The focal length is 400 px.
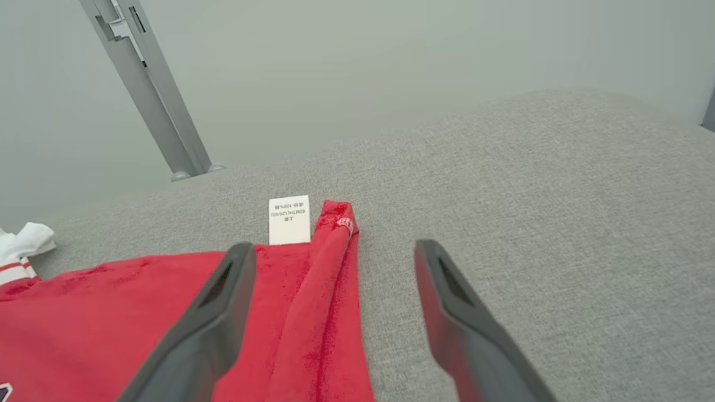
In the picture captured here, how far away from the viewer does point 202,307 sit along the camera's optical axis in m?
0.081

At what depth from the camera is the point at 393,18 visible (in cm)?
61.9

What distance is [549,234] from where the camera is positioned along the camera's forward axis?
0.245m

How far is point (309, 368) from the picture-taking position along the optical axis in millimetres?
175

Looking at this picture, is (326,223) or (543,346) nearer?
(543,346)

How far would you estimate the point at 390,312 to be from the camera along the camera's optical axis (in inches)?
8.31

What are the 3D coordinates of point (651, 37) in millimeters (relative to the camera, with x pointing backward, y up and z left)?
(-704, 269, -483)

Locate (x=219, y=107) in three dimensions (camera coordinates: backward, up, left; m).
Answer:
(-0.646, 0.153, 0.225)

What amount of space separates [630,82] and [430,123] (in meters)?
0.543

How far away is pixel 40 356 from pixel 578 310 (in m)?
0.292

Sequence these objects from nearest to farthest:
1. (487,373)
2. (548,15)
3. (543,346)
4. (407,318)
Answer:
(487,373) → (543,346) → (407,318) → (548,15)

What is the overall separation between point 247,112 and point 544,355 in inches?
23.05

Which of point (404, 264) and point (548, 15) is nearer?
point (404, 264)

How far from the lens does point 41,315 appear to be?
236 mm

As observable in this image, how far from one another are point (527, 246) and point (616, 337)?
0.066 meters

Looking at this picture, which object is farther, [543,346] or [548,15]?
[548,15]

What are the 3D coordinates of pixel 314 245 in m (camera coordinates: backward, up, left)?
(-0.235, -0.027, 0.025)

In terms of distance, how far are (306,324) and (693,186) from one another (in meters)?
0.258

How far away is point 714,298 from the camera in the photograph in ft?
0.646

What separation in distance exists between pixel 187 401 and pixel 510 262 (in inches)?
7.91

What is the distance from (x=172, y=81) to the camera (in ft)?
2.005

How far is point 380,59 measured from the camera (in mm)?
650

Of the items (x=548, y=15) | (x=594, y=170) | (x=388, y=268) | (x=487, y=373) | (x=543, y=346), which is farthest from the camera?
(x=548, y=15)
